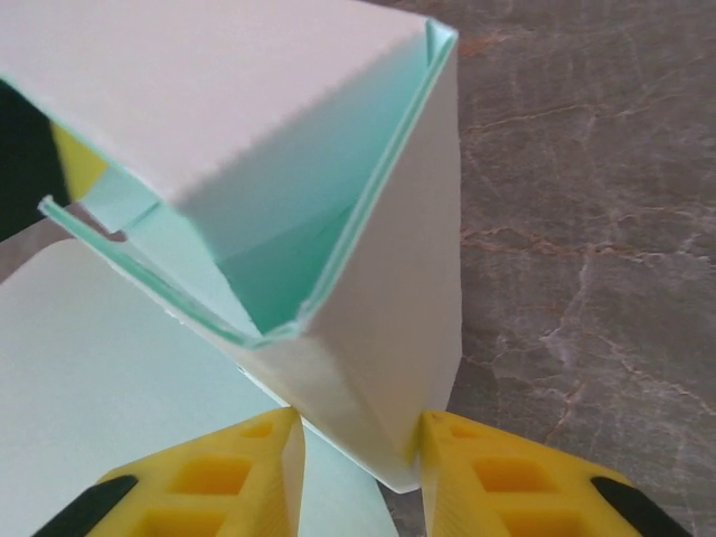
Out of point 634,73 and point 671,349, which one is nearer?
point 671,349

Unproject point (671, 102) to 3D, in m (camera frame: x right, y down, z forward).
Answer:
(0.127, -0.067, 0.178)

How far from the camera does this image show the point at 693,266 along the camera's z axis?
0.165 m

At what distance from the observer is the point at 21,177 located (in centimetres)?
13.2

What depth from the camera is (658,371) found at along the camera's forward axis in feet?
0.537

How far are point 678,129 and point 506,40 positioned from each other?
0.087m

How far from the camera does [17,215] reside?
0.136 meters

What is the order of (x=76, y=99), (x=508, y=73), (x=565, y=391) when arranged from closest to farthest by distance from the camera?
(x=76, y=99) < (x=565, y=391) < (x=508, y=73)

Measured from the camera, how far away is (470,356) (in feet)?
0.626

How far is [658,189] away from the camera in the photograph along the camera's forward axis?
0.573 ft

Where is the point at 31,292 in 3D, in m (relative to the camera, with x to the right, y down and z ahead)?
(-0.151, 0.013, 0.198)

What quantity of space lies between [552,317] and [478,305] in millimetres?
30

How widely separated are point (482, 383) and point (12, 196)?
182 millimetres

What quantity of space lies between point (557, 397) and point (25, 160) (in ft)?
0.669

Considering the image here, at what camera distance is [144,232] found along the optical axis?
19.3 centimetres

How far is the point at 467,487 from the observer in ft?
0.202

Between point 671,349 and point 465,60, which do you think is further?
point 465,60

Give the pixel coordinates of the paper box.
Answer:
[380, 336]
